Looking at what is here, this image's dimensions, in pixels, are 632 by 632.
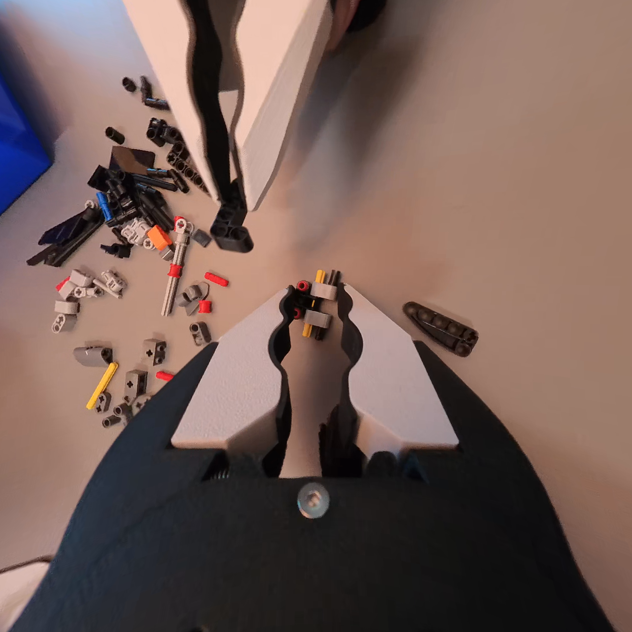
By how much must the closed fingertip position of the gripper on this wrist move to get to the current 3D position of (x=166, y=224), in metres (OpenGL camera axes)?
(-0.096, 0.043, -0.017)

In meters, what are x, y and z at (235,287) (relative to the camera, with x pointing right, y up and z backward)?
(-0.051, 0.018, -0.168)

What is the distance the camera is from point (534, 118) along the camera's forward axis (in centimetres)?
13.3

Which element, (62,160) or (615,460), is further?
(62,160)

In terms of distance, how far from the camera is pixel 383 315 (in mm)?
107

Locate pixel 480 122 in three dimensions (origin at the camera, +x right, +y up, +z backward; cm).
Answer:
(8.5, 10.0, -13.8)

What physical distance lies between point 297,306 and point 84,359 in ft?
0.52

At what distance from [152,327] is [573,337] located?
9.63 inches

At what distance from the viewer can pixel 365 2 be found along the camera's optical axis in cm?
9.8

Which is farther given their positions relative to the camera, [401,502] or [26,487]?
[26,487]

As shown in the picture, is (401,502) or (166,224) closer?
(401,502)

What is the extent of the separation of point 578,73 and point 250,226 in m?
0.18

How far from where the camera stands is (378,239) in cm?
15.0

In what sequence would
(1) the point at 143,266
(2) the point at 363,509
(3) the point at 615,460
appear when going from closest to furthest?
(2) the point at 363,509 < (3) the point at 615,460 < (1) the point at 143,266

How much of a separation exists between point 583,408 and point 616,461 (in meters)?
0.03

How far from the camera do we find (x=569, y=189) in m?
0.13

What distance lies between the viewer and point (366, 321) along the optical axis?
104mm

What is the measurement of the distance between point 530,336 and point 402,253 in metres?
0.08

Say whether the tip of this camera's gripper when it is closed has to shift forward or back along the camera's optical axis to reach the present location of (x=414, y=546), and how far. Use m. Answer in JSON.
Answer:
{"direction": "back", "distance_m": 0.108}

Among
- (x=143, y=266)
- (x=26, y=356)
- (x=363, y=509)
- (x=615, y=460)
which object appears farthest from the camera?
(x=26, y=356)

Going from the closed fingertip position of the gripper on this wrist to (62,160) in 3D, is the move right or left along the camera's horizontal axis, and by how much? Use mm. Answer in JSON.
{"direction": "left", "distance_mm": 184}

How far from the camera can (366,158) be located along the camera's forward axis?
15.0 centimetres

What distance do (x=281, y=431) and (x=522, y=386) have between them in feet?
0.43

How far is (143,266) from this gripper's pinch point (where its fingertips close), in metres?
0.12

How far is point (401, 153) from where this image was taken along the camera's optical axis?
0.15 m

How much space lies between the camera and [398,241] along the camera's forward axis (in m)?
0.15

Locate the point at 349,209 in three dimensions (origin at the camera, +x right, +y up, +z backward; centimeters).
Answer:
(1.9, 6.1, -15.3)
